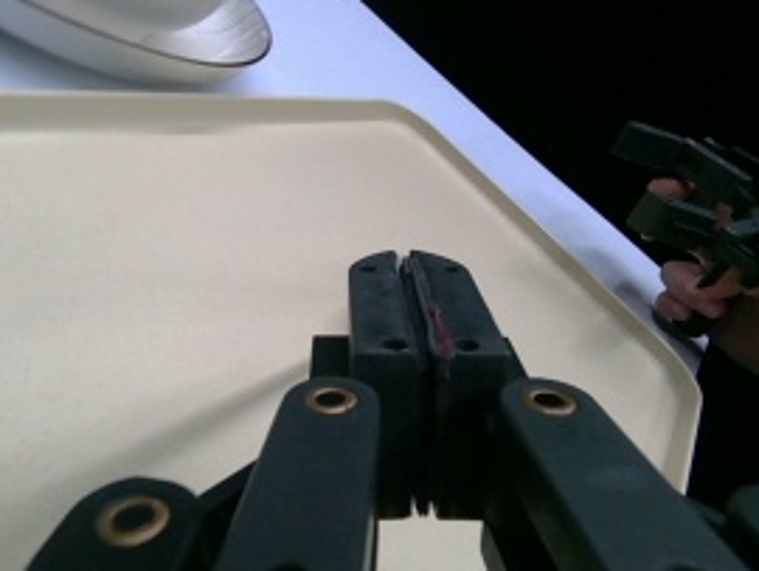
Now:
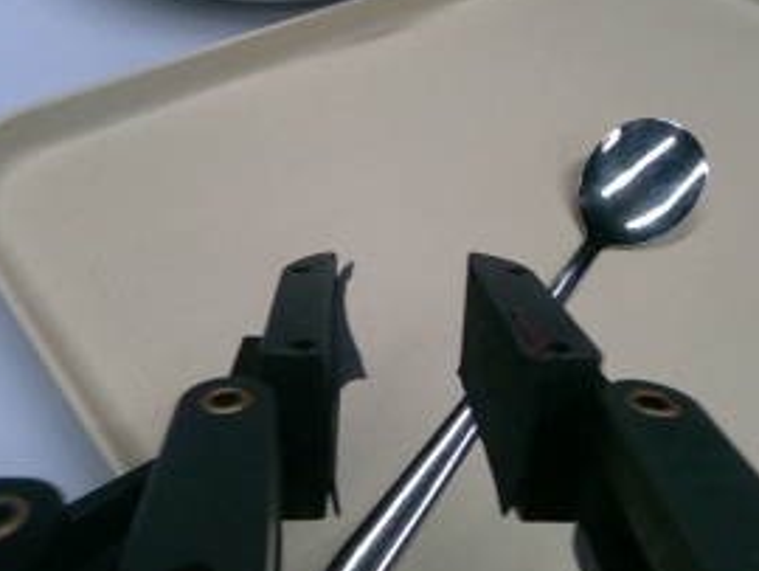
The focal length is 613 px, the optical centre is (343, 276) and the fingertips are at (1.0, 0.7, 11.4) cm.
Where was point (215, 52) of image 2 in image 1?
[25, 98]
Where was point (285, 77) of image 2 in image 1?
[92, 144]
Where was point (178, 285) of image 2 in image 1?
out of view
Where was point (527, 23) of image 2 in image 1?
[318, 160]
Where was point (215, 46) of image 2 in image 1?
[26, 92]
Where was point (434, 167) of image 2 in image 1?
[223, 265]
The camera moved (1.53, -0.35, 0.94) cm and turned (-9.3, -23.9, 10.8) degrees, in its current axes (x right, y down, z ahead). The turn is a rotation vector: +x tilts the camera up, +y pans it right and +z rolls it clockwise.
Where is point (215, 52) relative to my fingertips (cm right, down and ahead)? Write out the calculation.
Match in image 1: (25, 98)
Lens distortion: small
Without the rotation = (25, 98) rotated by (9.3, 23.9, -10.8) degrees = (263, 50)
Parallax in x = 263 - 215 = 48 px
Pixels from centre = 263 - 343 = -80 px
Depth = (focal length * move right - pixels from centre * move ahead) / parallax = (613 * 1.53 - (-80) * 0.94) / 48 = (937.89 - (-75.2)) / 48 = 1013.09 / 48 = 21.1 cm
Right of the camera = (x - centre x) * depth / focal length = (215 - 343) * 21.1 / 613 = -4.4 cm
Down from the camera = (y - centre y) * depth / focal length = (52 - 276) * 21.1 / 613 = -7.7 cm
Offset = (right, down, depth) - fingertips = (-4.4, -7.7, 21.1) - (1.0, 0.7, 11.4) = (-5.4, -8.4, 9.7) cm
Would closing now pinch that exact spot? no
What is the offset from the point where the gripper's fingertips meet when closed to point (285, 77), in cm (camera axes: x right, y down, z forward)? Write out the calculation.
Match in image 1: (92, 144)
Lens distortion: small
Without the rotation = (92, 144) rotated by (9.3, 23.9, -10.8) degrees = (327, 75)
Parallax in x = 327 - 285 = 42 px
Pixels from centre = 327 - 343 = -16 px
Depth = (focal length * move right - pixels from centre * move ahead) / parallax = (613 * 1.53 - (-16) * 0.94) / 42 = (937.89 - (-15.04)) / 42 = 952.93 / 42 = 22.7 cm
Right of the camera = (x - centre x) * depth / focal length = (285 - 343) * 22.7 / 613 = -2.1 cm
Down from the camera = (y - centre y) * depth / focal length = (77 - 276) * 22.7 / 613 = -7.4 cm
Offset = (right, down, depth) - fingertips = (-2.1, -7.4, 22.7) - (1.0, 0.7, 11.4) = (-3.1, -8.1, 11.3) cm
Would closing now pinch that exact spot? no
